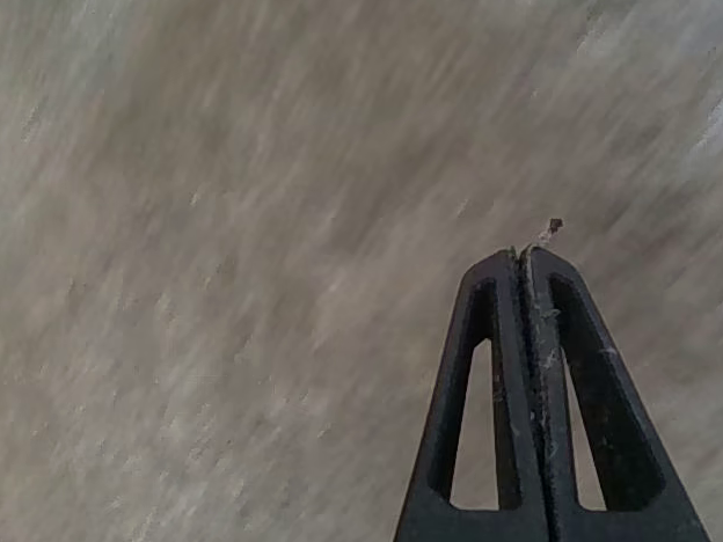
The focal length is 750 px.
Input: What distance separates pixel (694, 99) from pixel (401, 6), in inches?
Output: 2.8 inches.
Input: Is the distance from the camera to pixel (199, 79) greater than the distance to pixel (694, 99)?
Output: Yep.
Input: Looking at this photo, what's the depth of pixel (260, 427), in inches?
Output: 8.4 inches.
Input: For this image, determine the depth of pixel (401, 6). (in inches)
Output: 6.8 inches.
